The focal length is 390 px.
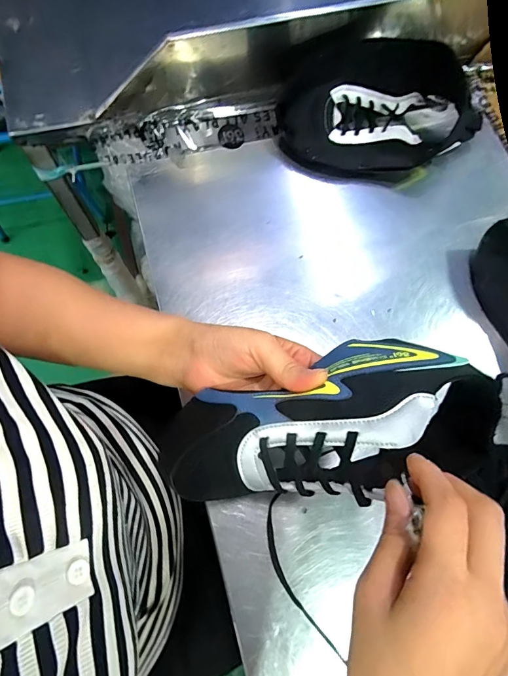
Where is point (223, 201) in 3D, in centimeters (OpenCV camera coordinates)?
(-3.7, -16.8, 47.9)

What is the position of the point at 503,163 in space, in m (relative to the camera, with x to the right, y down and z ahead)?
(0.339, -0.237, 0.530)

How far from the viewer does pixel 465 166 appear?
0.532 metres

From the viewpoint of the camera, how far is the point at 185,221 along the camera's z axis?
0.471 metres

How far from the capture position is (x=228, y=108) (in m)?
0.511

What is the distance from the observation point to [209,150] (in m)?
0.508

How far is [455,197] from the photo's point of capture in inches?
20.19

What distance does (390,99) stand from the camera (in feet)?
1.716

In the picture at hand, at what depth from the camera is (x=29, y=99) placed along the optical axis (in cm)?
48.7

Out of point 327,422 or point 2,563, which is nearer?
point 2,563

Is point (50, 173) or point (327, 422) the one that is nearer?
point (327, 422)

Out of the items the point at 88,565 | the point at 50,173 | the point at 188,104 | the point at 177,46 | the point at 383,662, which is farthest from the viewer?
the point at 50,173

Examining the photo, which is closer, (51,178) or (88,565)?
(88,565)

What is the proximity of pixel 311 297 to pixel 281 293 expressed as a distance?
0.113ft

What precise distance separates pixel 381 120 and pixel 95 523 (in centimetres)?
57.2

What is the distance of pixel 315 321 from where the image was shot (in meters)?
0.444

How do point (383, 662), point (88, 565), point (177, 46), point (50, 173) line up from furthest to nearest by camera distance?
point (50, 173) > point (177, 46) > point (88, 565) > point (383, 662)

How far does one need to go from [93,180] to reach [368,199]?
3.314ft

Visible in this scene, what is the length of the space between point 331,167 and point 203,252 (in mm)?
200

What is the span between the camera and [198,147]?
0.509 m

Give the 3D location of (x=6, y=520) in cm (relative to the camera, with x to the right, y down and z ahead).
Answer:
(-12.0, 8.9, 19.0)

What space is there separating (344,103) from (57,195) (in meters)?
0.431

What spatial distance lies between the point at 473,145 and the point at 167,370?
20.71 inches
